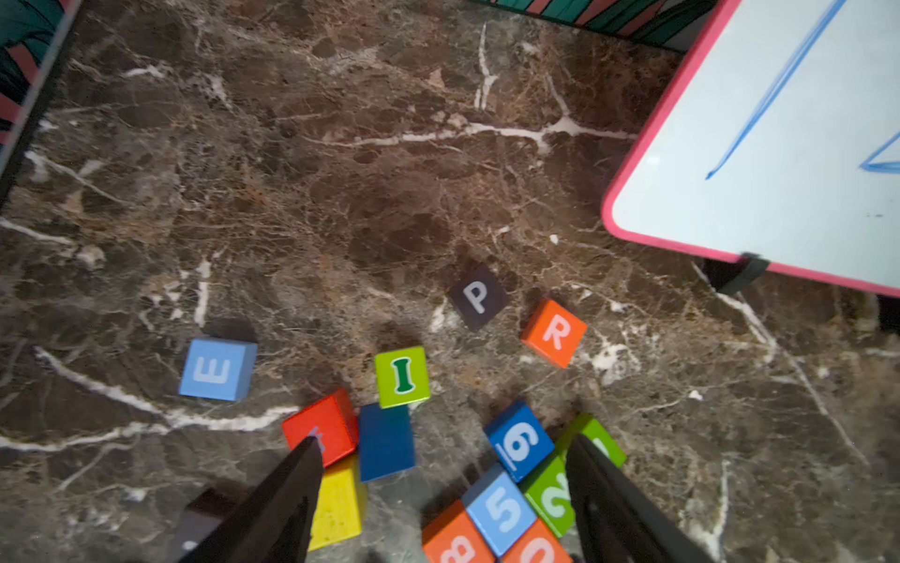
To bring the blue block at (217,374) to the cube at (520,440), is the motion to the right or to the left in the image? Answer: right
Is the cube at (520,440) wider than what fits between fingers that open to 0.7 inches? Answer: yes
